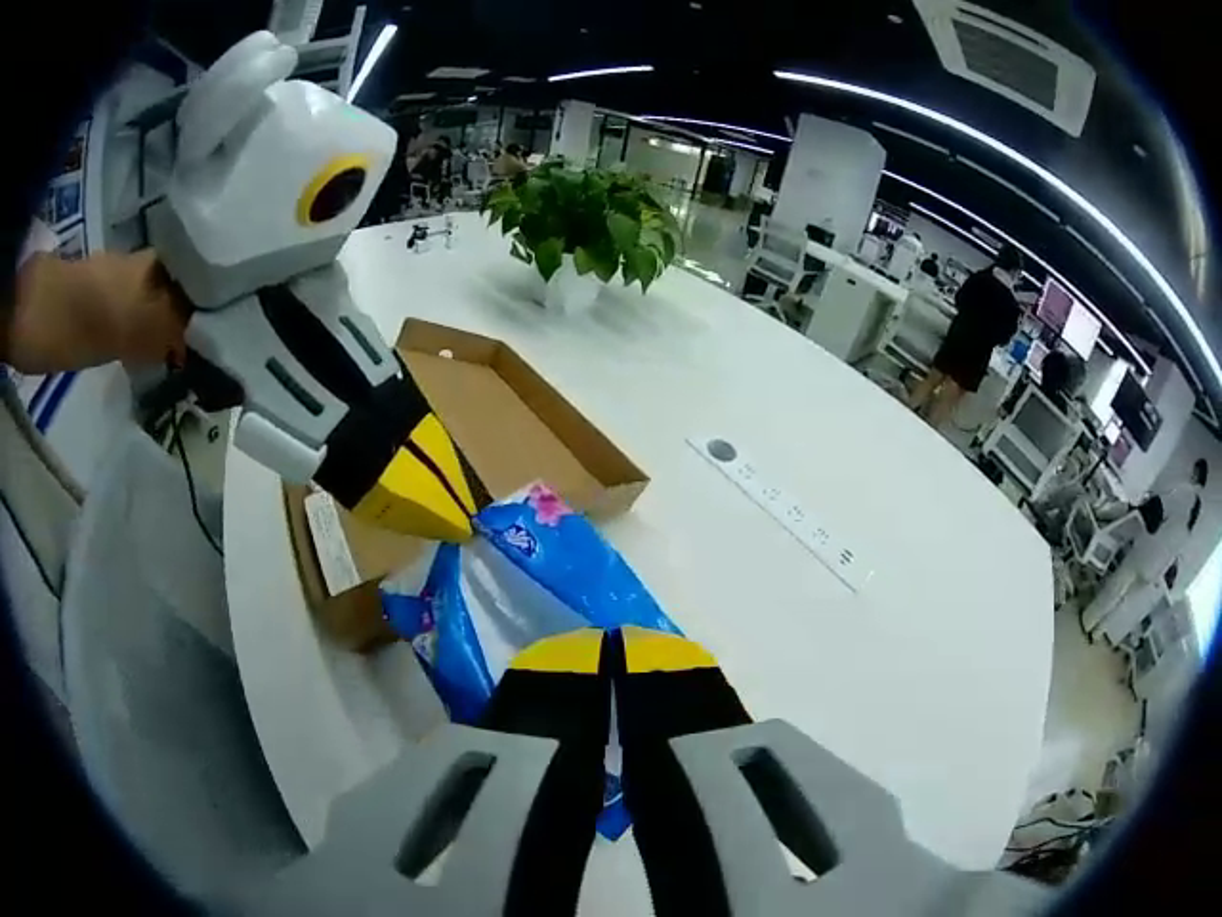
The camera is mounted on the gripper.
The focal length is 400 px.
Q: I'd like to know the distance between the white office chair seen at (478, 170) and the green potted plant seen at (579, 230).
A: 581.8 cm
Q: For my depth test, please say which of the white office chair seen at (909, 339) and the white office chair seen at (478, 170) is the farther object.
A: the white office chair seen at (478, 170)
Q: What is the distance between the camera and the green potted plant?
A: 60.9 cm
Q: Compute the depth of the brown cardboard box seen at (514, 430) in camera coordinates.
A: 41.5 cm
